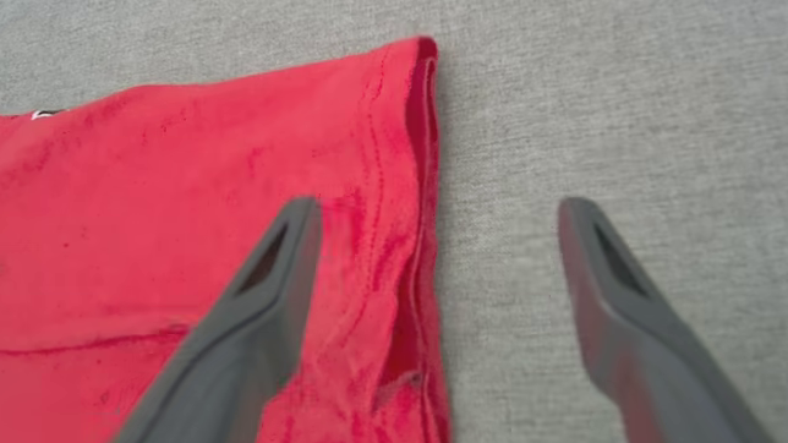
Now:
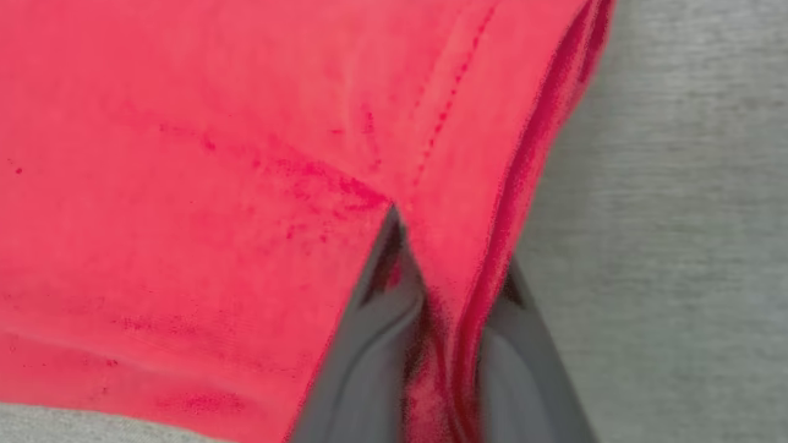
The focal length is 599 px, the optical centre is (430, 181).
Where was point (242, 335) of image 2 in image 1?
hidden
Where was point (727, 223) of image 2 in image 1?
[652, 215]
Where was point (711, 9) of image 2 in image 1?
[619, 69]
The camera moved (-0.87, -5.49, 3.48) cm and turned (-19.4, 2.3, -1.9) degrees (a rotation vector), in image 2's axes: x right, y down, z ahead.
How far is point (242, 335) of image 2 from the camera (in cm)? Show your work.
In image 1: hidden, so can't triangulate
Depth: about 16.1 cm
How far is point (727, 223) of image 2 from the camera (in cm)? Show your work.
In image 1: (652, 215)
Lens distortion: small
Corrected for the turn = (652, 215) rotated by (19.4, -2.3, 1.9) degrees = (635, 16)
Parallax in y = 16 - 223 = -207 px
Pixels from centre = 16 - 181 = -165 px
Depth = (focal length * move down - pixels from centre * move ahead) / parallax = (599 * (-5.49) - (-165) * 3.48) / (-207) = (-3288.51 - (-574.2)) / (-207) = -2714.31 / (-207) = 13.1 cm
